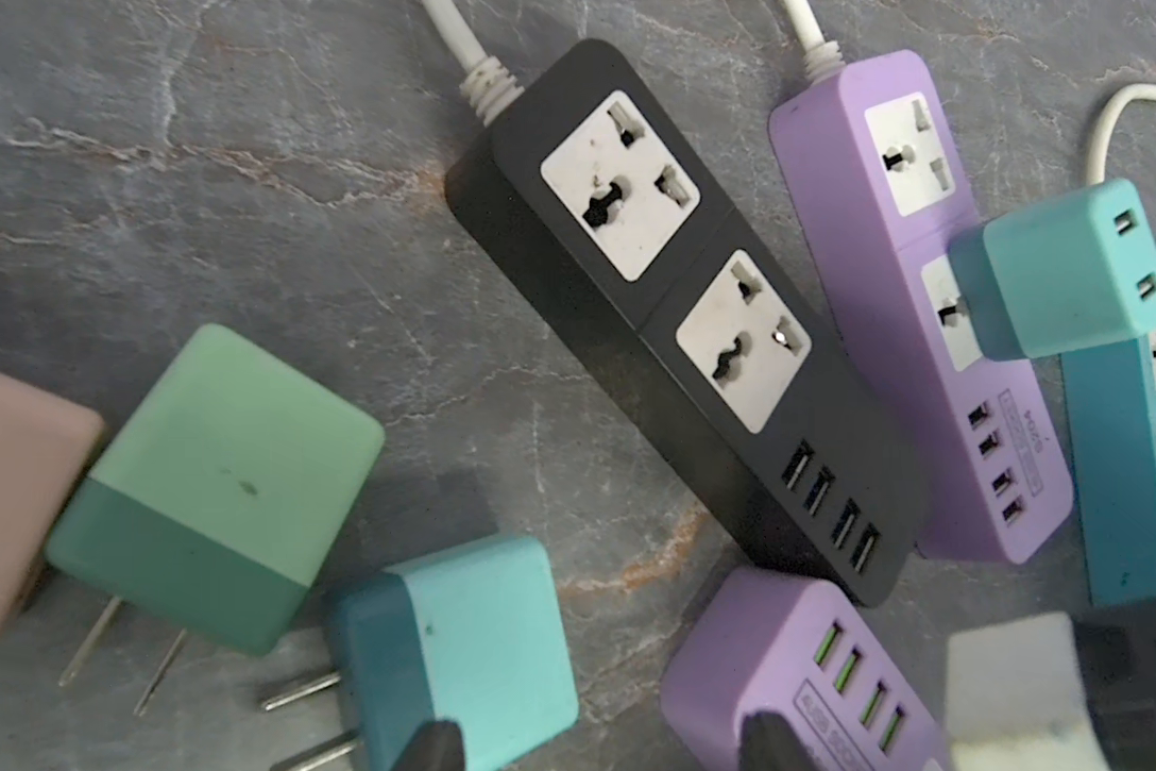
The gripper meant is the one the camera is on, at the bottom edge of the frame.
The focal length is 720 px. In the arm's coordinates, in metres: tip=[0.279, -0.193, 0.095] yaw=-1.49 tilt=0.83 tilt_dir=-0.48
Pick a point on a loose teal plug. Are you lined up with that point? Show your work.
Loose teal plug: at (449, 654)
Spot straight below the gripper: (440, 683)
Offset right in the picture ≈ 0.001 m
Offset up in the picture ≈ 0.005 m
Picture right, in the arm's axes = (cos(yaw), sin(yaw)) = (cos(-1.49), sin(-1.49)) = (0.081, -0.997)
Picture up, in the arm's axes = (-sin(yaw), cos(yaw)) = (0.997, 0.081)
Move = offset right × picture right + offset up × picture up = 0.001 × (0.081, -0.997) + 0.005 × (0.997, 0.081) = (0.005, -0.001) m
Target = tip + move = (0.279, -0.193) + (0.005, -0.001) = (0.284, -0.194) m
Length of the move = √(0.005² + (-0.001)²) = 0.005 m
Lined up (within 0.02 m)? 0.005 < 0.02, so yes
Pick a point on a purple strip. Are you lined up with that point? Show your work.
Purple strip: at (802, 675)
Spot straight below the gripper: (440, 683)
Offset right in the picture ≈ 0.092 m
Offset up in the picture ≈ -0.007 m
Picture right, in the arm's axes = (cos(yaw), sin(yaw)) = (cos(-1.49), sin(-1.49)) = (0.081, -0.997)
Picture up, in the arm's axes = (-sin(yaw), cos(yaw)) = (0.997, 0.081)
Move = offset right × picture right + offset up × picture up = 0.092 × (0.081, -0.997) + (-0.007) × (0.997, 0.081) = (0.000, -0.092) m
Target = tip + move = (0.279, -0.193) + (0.000, -0.092) = (0.279, -0.285) m
Length of the move = √(0.000² + (-0.092)²) = 0.092 m
Lined up (within 0.02 m)? 0.092 ≥ 0.02, so no
